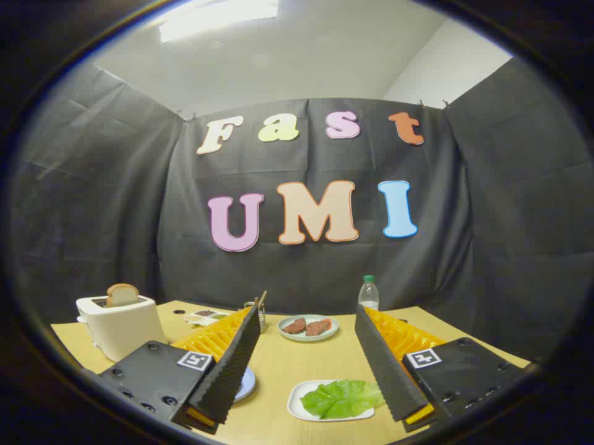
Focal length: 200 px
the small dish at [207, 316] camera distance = 0.690 meters
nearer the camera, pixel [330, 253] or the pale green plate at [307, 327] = the pale green plate at [307, 327]
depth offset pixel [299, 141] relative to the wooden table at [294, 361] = 0.645 meters
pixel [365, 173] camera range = 0.963 meters
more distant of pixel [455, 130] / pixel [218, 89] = pixel [218, 89]
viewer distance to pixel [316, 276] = 0.898 meters
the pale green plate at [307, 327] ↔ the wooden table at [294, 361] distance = 0.201 meters
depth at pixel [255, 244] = 0.961 meters
